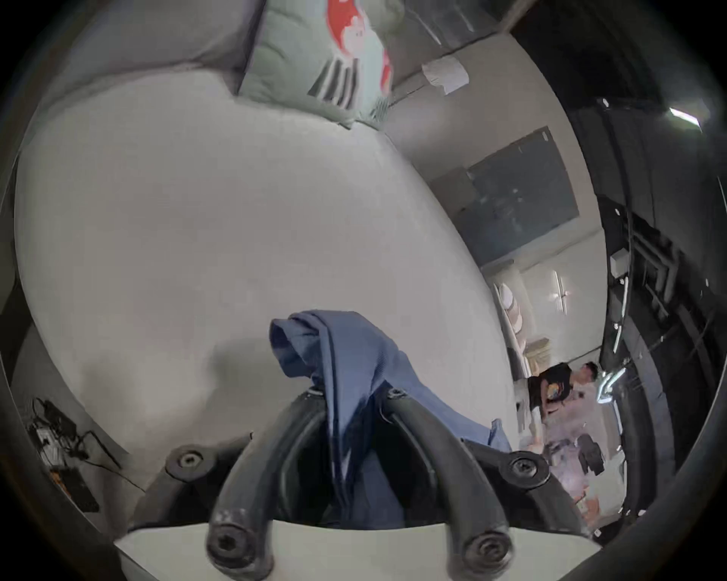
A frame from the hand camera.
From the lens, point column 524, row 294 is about 114.0 in away.
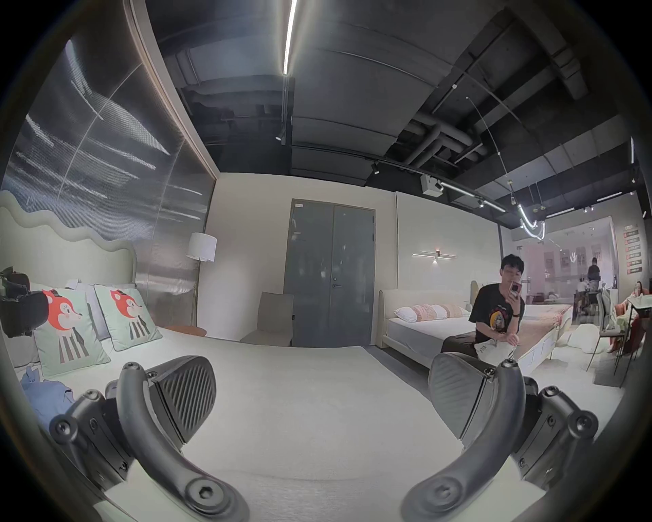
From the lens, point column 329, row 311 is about 115.3 in away.
